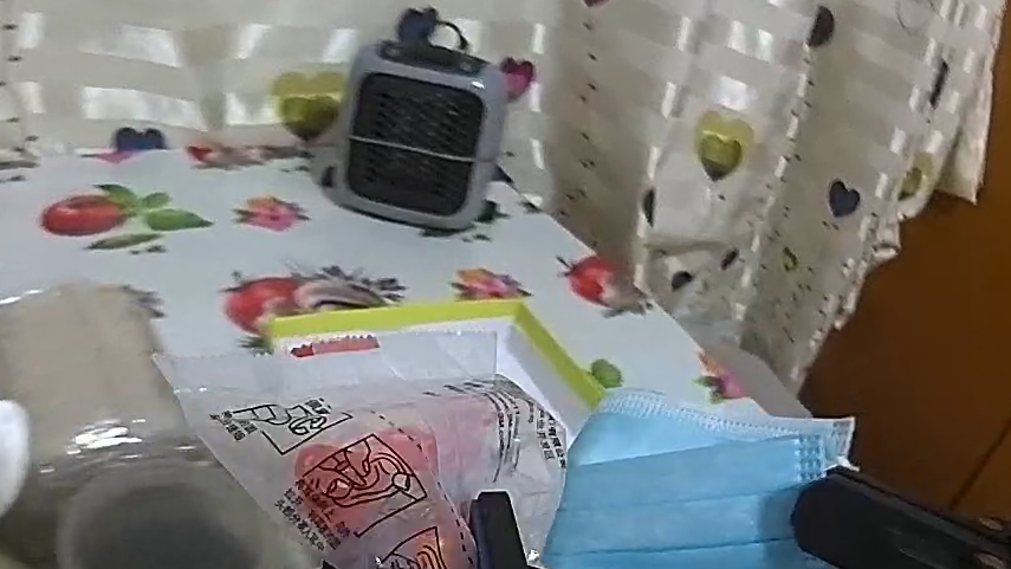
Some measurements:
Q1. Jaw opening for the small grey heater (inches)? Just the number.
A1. 4.7

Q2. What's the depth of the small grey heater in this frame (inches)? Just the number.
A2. 20.1

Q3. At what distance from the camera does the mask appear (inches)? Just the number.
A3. 6.5

